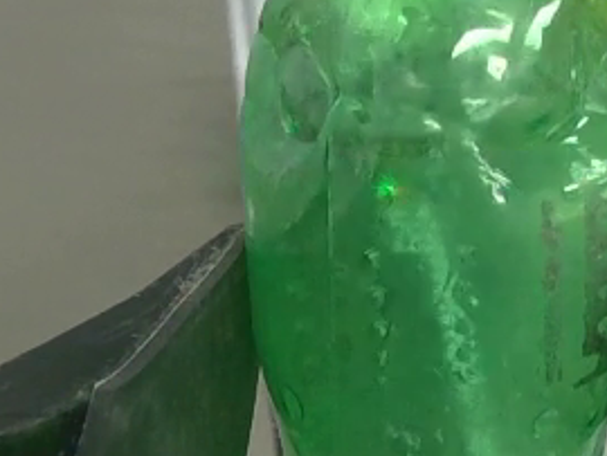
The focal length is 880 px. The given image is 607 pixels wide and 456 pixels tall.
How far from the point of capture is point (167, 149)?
60.9 cm

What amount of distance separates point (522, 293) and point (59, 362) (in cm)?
5.4

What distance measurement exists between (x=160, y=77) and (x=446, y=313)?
0.562m

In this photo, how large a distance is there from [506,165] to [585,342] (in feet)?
0.097

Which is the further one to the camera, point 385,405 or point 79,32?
point 79,32

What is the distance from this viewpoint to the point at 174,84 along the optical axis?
2.112 ft

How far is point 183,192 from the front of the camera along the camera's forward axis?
1.938 ft

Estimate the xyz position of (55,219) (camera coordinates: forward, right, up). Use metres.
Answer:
(0.561, -0.148, 0.007)

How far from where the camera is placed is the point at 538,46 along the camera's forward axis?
0.337ft

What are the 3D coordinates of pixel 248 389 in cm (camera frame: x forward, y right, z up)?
(13.8, -0.8, -2.4)

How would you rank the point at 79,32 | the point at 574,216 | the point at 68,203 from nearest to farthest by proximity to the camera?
the point at 574,216 → the point at 68,203 → the point at 79,32

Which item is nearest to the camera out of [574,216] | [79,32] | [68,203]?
[574,216]

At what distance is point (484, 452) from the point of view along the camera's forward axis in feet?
0.391

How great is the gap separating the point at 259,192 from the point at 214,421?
3.0cm

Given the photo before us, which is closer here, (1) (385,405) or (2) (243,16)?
(1) (385,405)

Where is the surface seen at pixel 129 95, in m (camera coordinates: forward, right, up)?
(0.630, -0.120, 0.093)

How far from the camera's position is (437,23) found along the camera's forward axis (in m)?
0.102

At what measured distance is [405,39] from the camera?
0.103m

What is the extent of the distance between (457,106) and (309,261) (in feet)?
0.097

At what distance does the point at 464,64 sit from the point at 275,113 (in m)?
0.027

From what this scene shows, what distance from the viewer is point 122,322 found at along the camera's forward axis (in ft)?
0.352

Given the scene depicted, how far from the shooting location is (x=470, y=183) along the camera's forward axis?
0.339 ft

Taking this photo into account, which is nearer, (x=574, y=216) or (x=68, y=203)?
(x=574, y=216)
